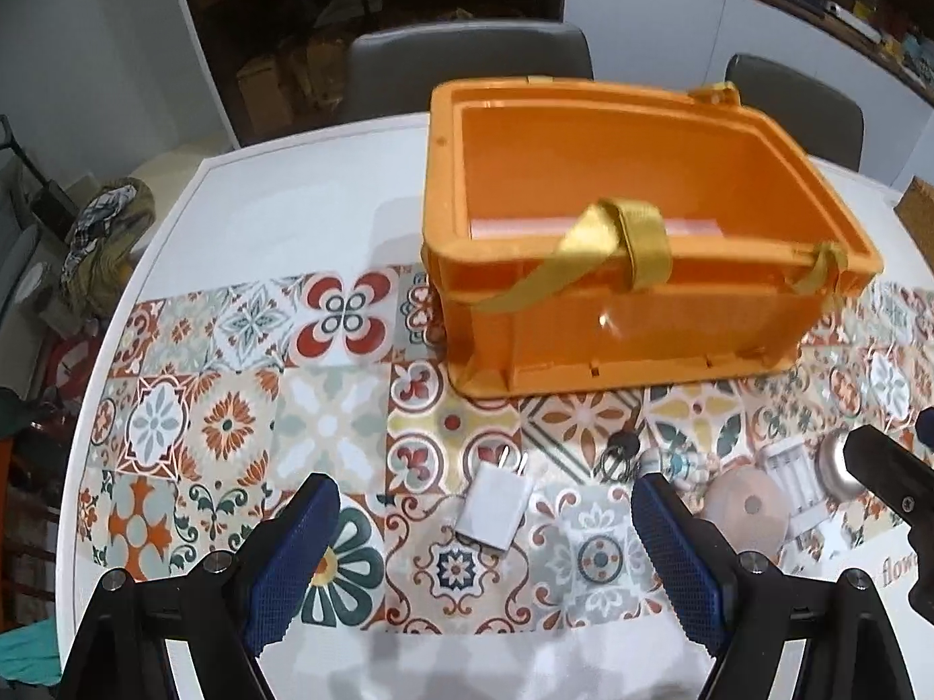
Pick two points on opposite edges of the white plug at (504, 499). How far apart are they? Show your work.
True size ≈ 3.6 cm
Endpoints: (469, 486), (525, 507)
Size in the image = √((525 − 469)² + (507 − 486)²) = 60 px
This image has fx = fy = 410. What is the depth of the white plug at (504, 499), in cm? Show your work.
Depth = focal length × true size / size in the image = 410 × 3.6 / 60 = 24.6 cm
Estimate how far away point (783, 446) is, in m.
0.25
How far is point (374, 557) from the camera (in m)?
0.24
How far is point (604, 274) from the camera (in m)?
0.18
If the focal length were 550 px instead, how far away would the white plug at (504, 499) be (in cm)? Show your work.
Depth = focal length × true size / size in the image = 550 × 3.6 / 60 = 33.0 cm
